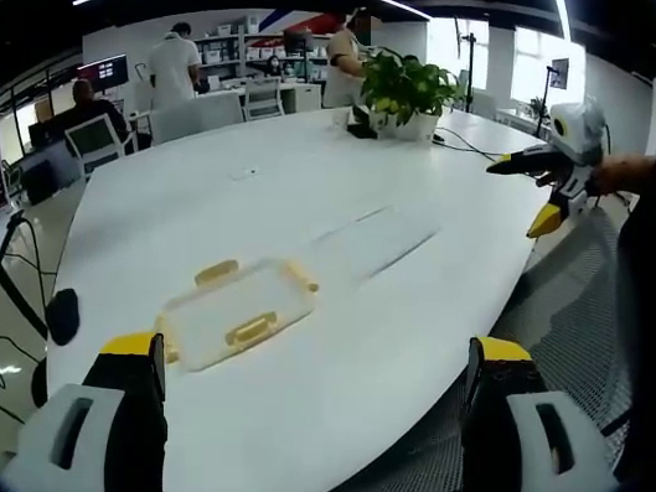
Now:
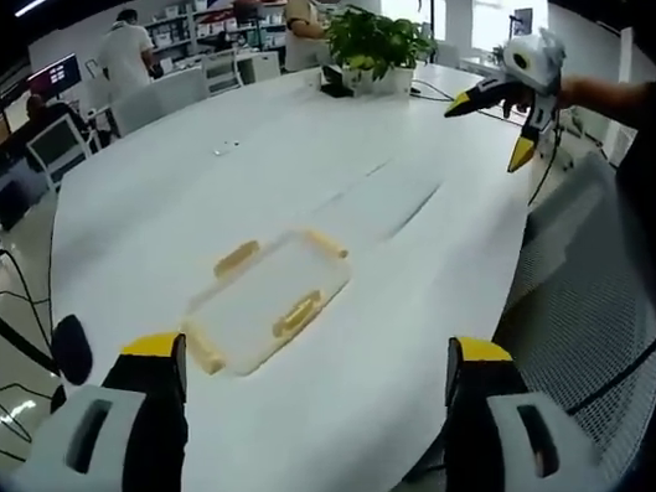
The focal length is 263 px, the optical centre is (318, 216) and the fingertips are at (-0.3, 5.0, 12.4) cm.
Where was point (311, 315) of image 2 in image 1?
[268, 333]
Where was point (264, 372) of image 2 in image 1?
[211, 372]
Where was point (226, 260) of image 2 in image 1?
[206, 272]
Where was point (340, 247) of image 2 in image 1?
[310, 281]
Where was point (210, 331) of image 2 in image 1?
[177, 329]
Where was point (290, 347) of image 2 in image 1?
[240, 357]
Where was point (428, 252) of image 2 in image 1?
[400, 298]
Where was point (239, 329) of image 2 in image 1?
[202, 332]
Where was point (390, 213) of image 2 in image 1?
[373, 256]
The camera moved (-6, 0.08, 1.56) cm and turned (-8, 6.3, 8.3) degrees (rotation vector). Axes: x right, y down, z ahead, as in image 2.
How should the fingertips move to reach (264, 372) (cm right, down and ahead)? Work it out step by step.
In image 1: (211, 372)
Lens distortion: too large to triangulate
Depth ~ 20.7 cm
Right of the camera ~ -4.9 cm
Down from the camera ~ 14.2 cm
From the fingertips = (right, down, depth) - fingertips = (-4.9, 14.2, 20.7) - (-0.3, 5.0, 12.4) = (-4.6, 9.2, 8.3) cm
Between the fingers? no
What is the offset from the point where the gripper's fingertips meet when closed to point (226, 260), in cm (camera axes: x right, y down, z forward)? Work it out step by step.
In image 1: (206, 272)
Lens distortion: too large to triangulate
Depth ~ 27.0 cm
Right of the camera ~ -10.0 cm
Down from the camera ~ 4.8 cm
From the fingertips = (right, down, depth) - fingertips = (-10.0, 4.8, 27.0) - (-0.3, 5.0, 12.4) = (-9.7, -0.2, 14.6) cm
Between the fingers? no
